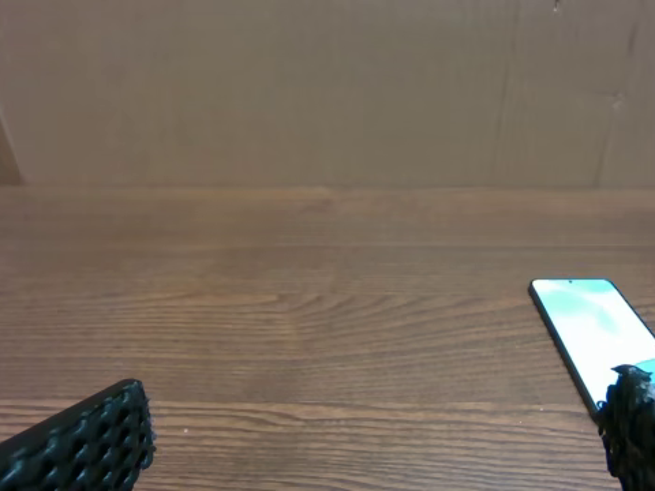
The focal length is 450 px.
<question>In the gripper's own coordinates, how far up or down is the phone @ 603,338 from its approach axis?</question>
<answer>down 14.2cm</answer>
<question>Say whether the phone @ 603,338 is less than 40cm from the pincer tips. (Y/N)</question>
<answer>Y</answer>
